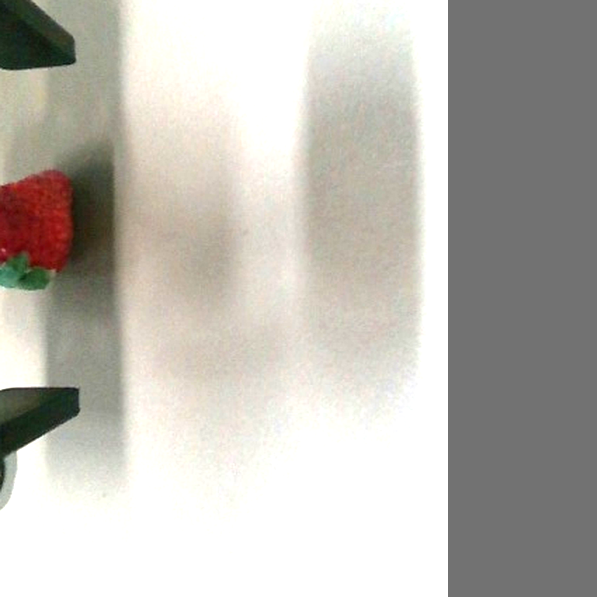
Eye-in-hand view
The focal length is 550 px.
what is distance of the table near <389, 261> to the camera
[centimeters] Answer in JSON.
{"result_cm": 13.3}
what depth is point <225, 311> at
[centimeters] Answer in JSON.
{"result_cm": 15.0}
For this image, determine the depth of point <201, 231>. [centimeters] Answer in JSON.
{"result_cm": 15.2}
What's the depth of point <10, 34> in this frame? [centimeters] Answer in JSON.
{"result_cm": 12.8}
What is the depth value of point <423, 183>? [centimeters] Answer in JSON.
{"result_cm": 12.9}
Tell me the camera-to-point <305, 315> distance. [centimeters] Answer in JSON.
{"result_cm": 14.1}
